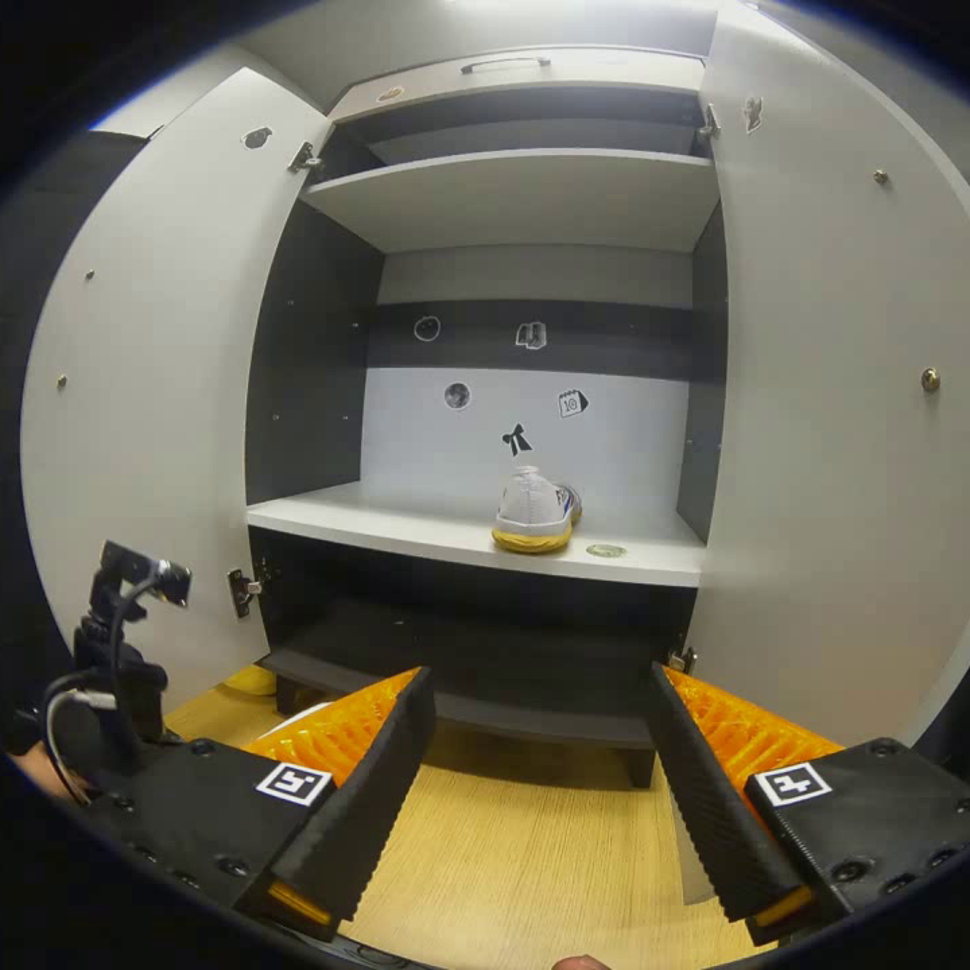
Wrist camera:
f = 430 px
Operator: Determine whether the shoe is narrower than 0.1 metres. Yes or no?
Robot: Yes.
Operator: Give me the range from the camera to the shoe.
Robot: 0.352 metres.
